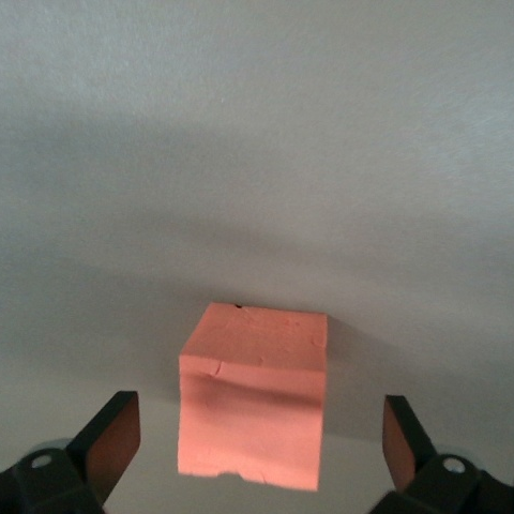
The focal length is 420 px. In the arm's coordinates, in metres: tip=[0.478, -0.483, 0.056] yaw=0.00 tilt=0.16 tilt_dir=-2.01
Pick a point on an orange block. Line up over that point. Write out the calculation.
Orange block: at (254, 395)
Spot straight below the gripper: (263, 411)
Error right in the picture ≈ -0.003 m
Error up in the picture ≈ 0.007 m
Picture right, in the arm's axes = (cos(yaw), sin(yaw)) = (cos(0.00), sin(0.00)) = (1.000, 0.000)
Picture up, in the arm's axes = (-sin(yaw), cos(yaw)) = (0.000, 1.000)
Move = error right × picture right + error up × picture up = -0.003 × (1.000, 0.000) + 0.007 × (0.000, 1.000) = (-0.003, 0.007) m
New position = tip + move = (0.478, -0.483) + (-0.003, 0.007) = (0.475, -0.476) m
Distance to move = √((-0.003)² + 0.007²) = 0.008 m
Already lined up (within 0.02 m)? 0.008 < 0.02, so yes
